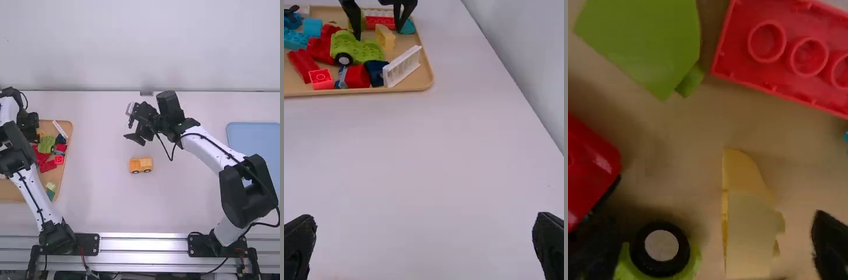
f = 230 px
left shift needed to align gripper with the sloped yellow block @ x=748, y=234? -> No.
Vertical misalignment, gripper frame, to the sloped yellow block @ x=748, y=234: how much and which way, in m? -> Moving 0.001 m down aligns it.
